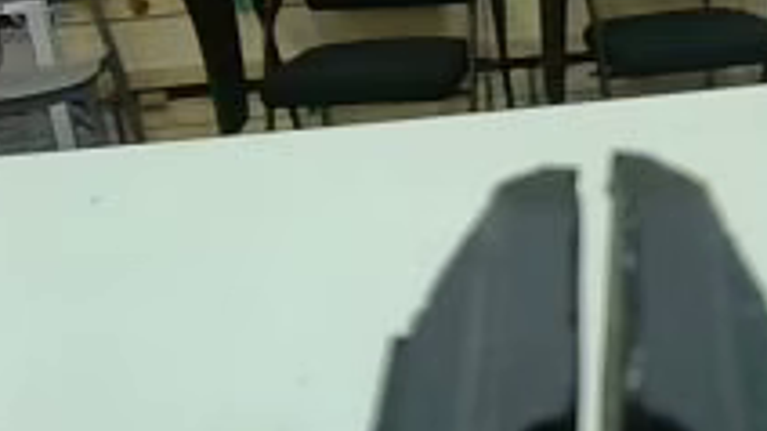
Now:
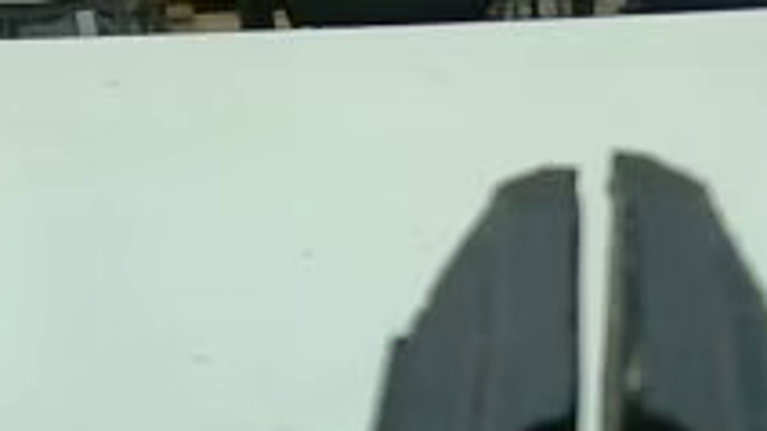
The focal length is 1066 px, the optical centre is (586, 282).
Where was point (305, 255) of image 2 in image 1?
[294, 379]
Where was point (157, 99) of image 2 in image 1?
[134, 211]
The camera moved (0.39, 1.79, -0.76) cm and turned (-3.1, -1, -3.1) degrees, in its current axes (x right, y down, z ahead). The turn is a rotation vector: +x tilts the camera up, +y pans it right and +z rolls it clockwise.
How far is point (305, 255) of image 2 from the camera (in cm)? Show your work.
Match in image 1: (294, 379)
Lens distortion: small
With the camera's turn undone = (294, 379) rotated by (3.1, 1, 3.1) degrees = (312, 306)
Shift in y = 306 - 255 = 51 px
Pixels from centre = 306 - 282 = 24 px
Depth = (focal length * move down - pixels from centre * move ahead) / shift = (1066 * 1.79 - 24 * (-0.76)) / 51 = (1908.14 - (-18.24)) / 51 = 1926.38 / 51 = 37.8 cm
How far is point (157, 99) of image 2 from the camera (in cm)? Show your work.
Match in image 1: (134, 211)
Lens distortion: small
With the camera's turn undone = (134, 211) rotated by (3.1, 1, 3.1) degrees = (159, 130)
Shift in y = 130 - 99 = 31 px
Pixels from centre = 130 - 282 = -152 px
Depth = (focal length * move down - pixels from centre * move ahead) / shift = (1066 * 1.79 - (-152) * (-0.76)) / 31 = (1908.14 - 115.52) / 31 = 1792.62 / 31 = 57.8 cm
